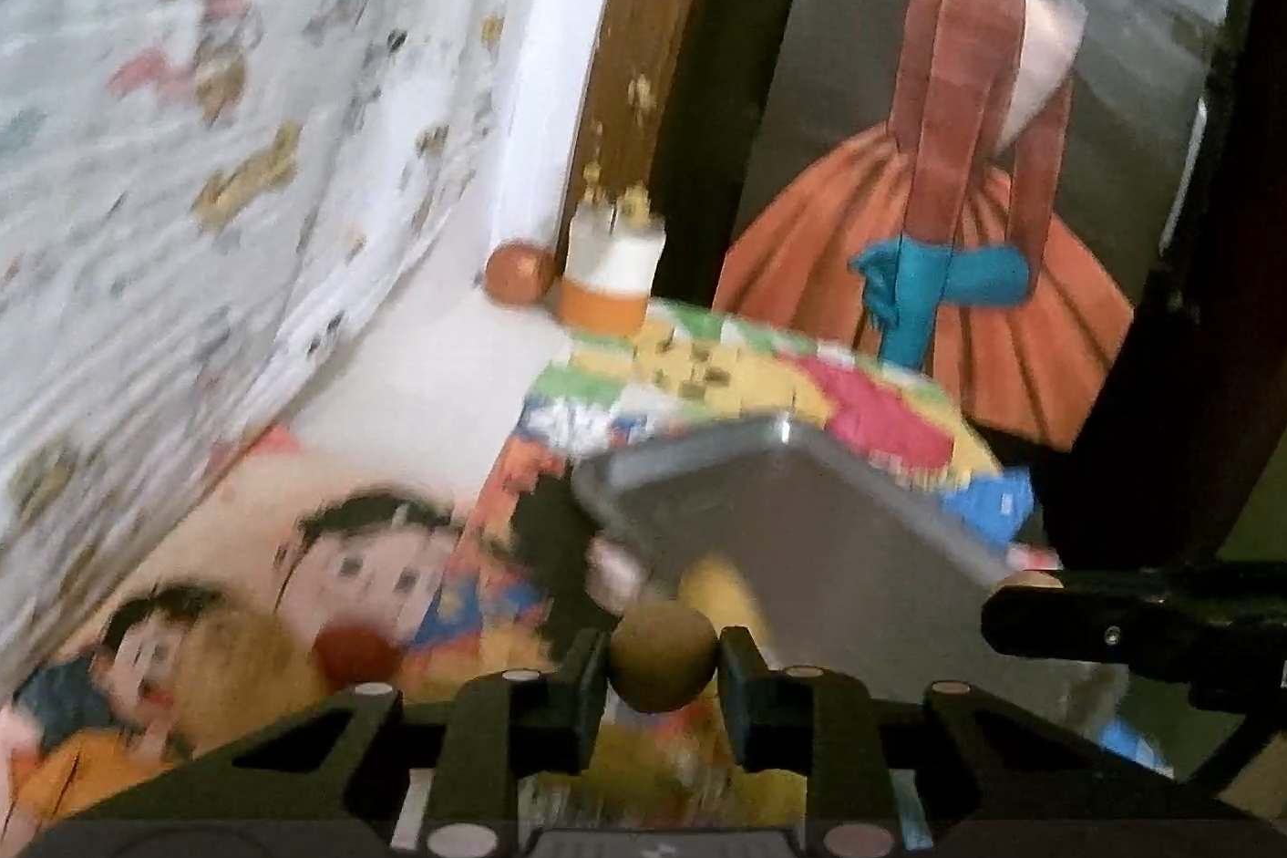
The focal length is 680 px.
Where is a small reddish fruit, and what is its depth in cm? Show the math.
Pixel: (519, 274)
Endpoints: (509, 308), (527, 241)
Apparent size = √((527 - 509)² + (308 - 241)²) = 69 px
Actual size ≈ 6.4 cm
Depth = focal length × actual size / apparent size = 680 × 6.4 / 69 = 63.1 cm
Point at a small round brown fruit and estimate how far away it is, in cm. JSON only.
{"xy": [662, 657], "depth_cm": 13.5}
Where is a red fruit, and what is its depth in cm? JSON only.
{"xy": [355, 653], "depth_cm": 21.3}
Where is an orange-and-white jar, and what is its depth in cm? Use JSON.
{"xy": [610, 270], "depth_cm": 54.7}
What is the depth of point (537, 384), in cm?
47.5
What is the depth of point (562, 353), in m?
0.536
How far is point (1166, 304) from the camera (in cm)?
77.1
